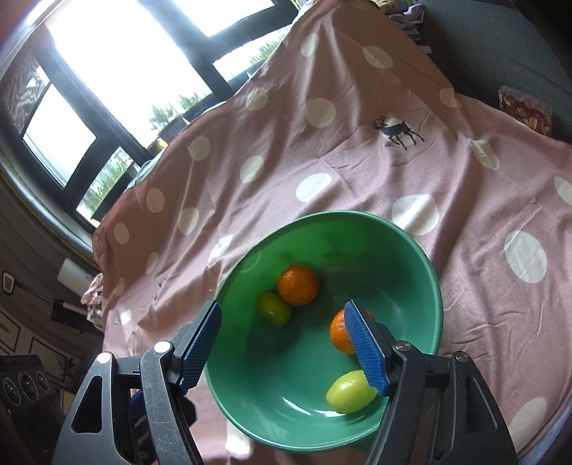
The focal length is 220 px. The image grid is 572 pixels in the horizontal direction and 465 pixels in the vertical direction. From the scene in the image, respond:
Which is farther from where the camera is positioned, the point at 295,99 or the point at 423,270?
the point at 295,99

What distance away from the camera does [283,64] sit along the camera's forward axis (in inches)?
16.42

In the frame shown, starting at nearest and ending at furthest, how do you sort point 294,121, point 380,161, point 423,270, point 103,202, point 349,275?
1. point 423,270
2. point 349,275
3. point 380,161
4. point 294,121
5. point 103,202

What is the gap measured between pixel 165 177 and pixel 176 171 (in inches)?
1.64

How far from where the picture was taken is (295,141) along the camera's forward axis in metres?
0.44

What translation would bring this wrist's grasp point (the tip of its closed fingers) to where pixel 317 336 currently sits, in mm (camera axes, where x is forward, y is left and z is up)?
(88, -33, -59)

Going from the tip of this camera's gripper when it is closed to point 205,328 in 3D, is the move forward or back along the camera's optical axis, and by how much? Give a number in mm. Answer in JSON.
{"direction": "back", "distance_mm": 36}

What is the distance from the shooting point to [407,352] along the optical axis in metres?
0.07

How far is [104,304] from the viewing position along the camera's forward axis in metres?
0.57

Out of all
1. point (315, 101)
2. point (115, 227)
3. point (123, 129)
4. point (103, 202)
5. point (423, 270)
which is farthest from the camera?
point (103, 202)

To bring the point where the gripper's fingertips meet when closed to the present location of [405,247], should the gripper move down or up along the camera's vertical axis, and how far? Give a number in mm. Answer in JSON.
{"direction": "up", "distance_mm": 35}

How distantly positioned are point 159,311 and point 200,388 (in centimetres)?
18.5

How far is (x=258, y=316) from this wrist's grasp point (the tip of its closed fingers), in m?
0.13

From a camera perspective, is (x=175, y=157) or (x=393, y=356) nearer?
(x=393, y=356)

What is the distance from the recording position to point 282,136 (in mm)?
457

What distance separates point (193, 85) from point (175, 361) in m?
1.36

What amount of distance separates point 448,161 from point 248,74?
1.20 m

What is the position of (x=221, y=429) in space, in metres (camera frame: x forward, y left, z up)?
(0.192, 0.078, -0.225)

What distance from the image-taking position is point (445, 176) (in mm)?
249

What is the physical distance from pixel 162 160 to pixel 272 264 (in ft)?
1.69

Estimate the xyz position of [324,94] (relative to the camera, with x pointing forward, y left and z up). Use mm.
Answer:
(389, -84, 324)

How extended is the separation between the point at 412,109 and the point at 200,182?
514mm

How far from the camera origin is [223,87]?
917 mm

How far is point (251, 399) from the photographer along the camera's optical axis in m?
0.17

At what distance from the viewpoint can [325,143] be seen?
41.2 cm

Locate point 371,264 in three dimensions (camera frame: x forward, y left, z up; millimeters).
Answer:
(214, -89, -20)
